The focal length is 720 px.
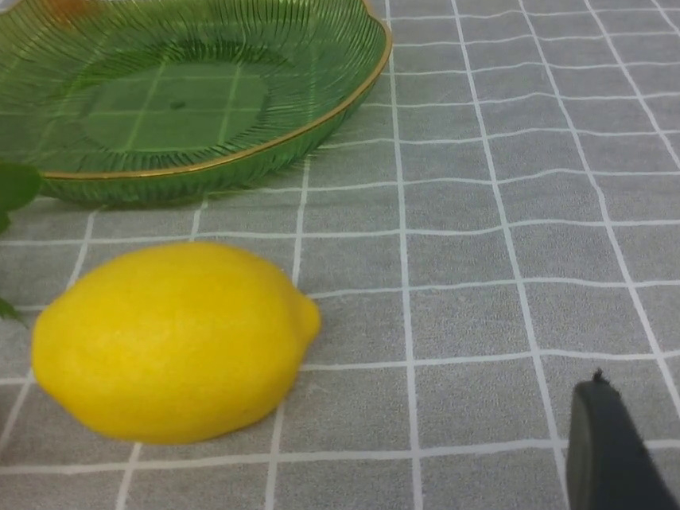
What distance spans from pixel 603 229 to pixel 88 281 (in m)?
0.214

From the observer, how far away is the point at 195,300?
0.735 ft

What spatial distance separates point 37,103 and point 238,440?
0.895 feet

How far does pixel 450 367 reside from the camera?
266 millimetres

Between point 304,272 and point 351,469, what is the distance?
0.325ft

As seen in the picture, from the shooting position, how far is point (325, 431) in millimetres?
251

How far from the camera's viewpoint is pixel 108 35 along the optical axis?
0.477 m

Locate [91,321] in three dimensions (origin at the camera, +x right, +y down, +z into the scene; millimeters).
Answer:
(-75, 20, 225)

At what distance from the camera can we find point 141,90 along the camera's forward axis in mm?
442

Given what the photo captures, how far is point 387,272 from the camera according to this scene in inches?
12.13

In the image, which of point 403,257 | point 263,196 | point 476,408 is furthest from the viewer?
point 263,196

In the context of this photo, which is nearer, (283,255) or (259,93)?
(283,255)

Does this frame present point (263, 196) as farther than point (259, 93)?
No

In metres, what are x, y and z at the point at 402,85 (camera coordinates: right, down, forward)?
(0.037, -0.101, 0.429)

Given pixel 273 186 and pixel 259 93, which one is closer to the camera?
pixel 273 186

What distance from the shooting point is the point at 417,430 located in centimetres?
24.8

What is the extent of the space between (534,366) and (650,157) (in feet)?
0.509

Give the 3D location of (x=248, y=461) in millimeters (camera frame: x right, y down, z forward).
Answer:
(-30, 69, 244)

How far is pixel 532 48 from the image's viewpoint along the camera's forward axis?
453 millimetres

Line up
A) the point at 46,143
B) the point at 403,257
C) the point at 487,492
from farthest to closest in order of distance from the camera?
the point at 46,143 → the point at 403,257 → the point at 487,492

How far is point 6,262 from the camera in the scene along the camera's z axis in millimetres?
332

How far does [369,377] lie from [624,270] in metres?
0.120

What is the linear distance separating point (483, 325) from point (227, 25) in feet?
0.955
